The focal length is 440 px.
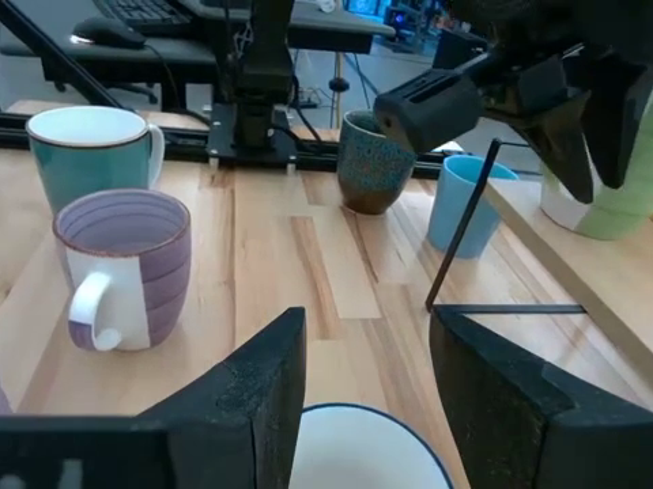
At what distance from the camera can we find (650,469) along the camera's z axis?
1.66 inches

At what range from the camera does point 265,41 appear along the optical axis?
0.525 metres

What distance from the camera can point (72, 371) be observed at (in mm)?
314

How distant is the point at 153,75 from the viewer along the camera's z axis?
811 millimetres

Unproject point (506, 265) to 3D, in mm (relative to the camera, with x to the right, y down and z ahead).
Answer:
(216, 25, 526)

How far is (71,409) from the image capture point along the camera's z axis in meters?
0.290

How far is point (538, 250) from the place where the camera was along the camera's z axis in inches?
11.47

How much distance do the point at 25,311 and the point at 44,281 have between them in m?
0.037

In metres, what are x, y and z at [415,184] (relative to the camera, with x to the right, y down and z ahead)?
(0.137, -0.093, 0.680)

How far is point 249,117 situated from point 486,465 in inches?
22.94

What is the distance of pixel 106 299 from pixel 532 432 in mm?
278

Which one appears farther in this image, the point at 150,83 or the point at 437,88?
the point at 150,83

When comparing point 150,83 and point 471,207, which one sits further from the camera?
point 150,83

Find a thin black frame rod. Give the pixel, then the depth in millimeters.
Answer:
(460, 232), 379 millimeters

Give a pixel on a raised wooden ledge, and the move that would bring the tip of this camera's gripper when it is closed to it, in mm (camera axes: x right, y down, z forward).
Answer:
[608,294], offset (147, 9, 137)

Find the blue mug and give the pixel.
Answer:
(460, 201)

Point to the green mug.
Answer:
(648, 150)

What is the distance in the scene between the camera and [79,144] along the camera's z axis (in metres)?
0.350

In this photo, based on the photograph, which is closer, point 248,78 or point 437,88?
point 437,88

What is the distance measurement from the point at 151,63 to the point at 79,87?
0.931 ft

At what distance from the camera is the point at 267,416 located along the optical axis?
67 mm
